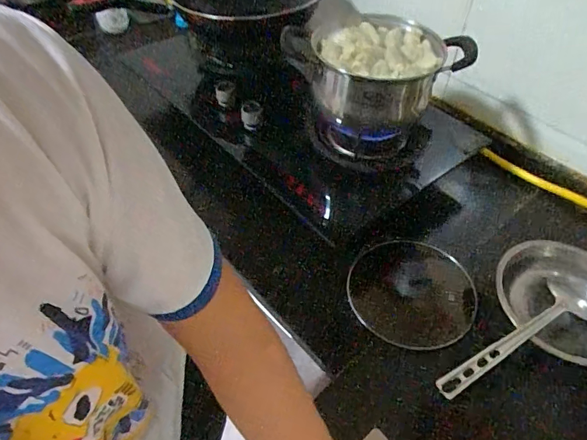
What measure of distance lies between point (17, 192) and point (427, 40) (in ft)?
2.254

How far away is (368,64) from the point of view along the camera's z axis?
2.270 feet

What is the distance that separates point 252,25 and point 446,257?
52.8cm

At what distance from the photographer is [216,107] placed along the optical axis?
91.0cm

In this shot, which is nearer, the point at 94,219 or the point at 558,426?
the point at 94,219

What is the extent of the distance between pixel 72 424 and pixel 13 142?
0.167 m

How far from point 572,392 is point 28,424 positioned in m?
0.624

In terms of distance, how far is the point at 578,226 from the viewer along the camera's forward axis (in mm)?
840

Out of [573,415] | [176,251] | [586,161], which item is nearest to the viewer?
[176,251]

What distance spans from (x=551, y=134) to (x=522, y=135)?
2.01 inches

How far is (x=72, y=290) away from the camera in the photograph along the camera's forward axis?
9.75 inches

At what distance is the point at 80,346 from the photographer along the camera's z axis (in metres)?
0.251

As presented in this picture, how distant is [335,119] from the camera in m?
0.765

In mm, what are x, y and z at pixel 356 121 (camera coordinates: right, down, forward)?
(106, -165, 739)

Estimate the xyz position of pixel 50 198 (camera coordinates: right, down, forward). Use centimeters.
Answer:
(-12.3, -1.1, 22.3)

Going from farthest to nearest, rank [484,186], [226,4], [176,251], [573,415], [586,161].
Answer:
[226,4]
[484,186]
[586,161]
[573,415]
[176,251]

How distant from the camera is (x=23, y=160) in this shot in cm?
20.9

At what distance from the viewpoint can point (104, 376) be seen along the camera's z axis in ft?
0.894

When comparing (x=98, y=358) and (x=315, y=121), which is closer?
(x=98, y=358)

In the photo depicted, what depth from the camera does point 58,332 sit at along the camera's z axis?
0.236 meters

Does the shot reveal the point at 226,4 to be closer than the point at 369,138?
No

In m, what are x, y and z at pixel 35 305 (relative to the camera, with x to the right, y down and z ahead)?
(-0.133, 0.044, 0.227)

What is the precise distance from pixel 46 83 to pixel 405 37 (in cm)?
65.6
